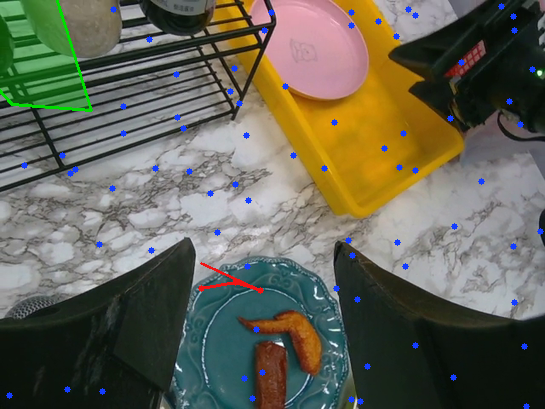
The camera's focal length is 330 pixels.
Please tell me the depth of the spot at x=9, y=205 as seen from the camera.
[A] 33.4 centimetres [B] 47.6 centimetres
[A] 33.4 centimetres
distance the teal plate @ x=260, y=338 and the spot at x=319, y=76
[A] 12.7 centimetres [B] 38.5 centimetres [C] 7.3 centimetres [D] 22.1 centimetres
[B] 38.5 centimetres
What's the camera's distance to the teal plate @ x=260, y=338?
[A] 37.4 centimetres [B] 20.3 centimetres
[A] 37.4 centimetres
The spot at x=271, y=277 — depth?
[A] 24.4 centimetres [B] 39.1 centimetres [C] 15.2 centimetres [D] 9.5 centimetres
[B] 39.1 centimetres
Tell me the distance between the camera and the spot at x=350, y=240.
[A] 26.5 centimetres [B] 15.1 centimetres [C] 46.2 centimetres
[C] 46.2 centimetres
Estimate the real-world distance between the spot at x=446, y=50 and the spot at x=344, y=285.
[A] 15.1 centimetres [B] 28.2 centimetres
[B] 28.2 centimetres
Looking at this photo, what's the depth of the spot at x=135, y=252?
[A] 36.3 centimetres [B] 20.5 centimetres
[A] 36.3 centimetres
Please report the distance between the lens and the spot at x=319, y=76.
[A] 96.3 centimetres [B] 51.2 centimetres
[B] 51.2 centimetres
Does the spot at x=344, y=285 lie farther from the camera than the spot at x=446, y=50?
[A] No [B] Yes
[A] No
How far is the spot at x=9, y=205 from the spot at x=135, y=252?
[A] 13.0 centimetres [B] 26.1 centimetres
[A] 13.0 centimetres
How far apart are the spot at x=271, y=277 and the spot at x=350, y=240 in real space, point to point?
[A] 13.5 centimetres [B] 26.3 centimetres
[A] 13.5 centimetres
